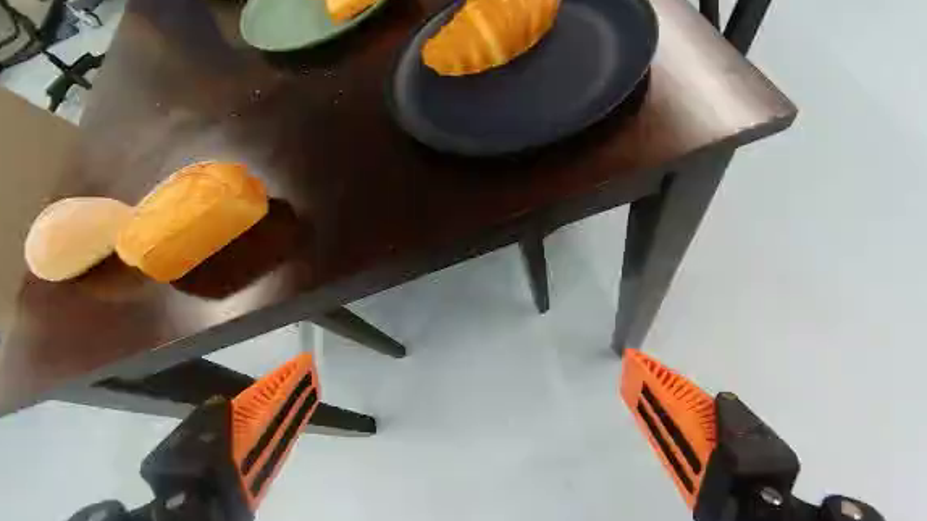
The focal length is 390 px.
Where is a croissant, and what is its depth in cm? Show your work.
Pixel: (493, 28)
Edge pixels: (466, 2), (519, 56)
Apparent size = √((519 − 466)² + (56 − 2)²) = 76 px
True size ≈ 6.9 cm
Depth = focal length × true size ÷ apparent size = 390 × 6.9 ÷ 76 = 35.4 cm
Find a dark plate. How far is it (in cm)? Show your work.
Pixel: (557, 107)
Edge pixels: (397, 121), (649, 3)
Apparent size = √((649 − 397)² + (121 − 3)²) = 278 px
True size ≈ 25.5 cm
Depth = focal length × true size ÷ apparent size = 390 × 25.5 ÷ 278 = 35.8 cm
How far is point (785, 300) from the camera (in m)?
0.890
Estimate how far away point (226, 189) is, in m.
0.333
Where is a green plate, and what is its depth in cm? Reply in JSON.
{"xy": [270, 25], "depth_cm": 53.3}
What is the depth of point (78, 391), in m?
0.357
